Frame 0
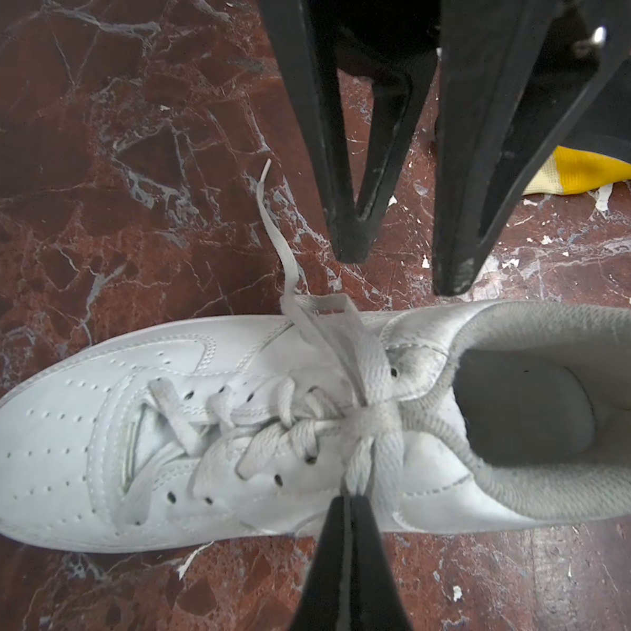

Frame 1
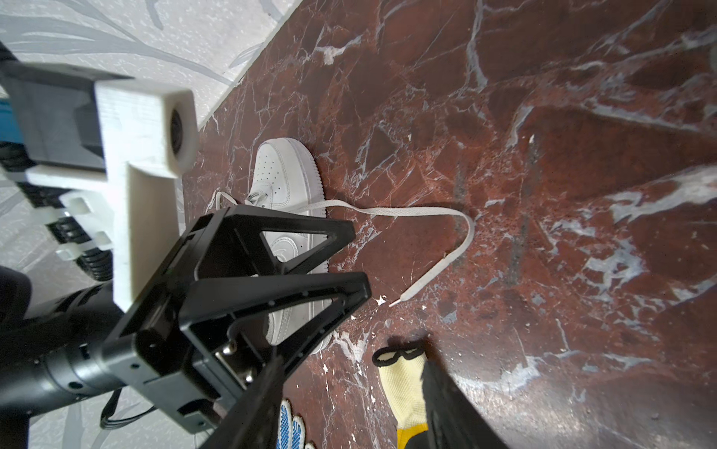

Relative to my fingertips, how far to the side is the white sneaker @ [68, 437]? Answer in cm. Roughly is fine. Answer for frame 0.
left: 10
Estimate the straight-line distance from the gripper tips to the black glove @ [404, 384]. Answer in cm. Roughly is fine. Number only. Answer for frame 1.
20
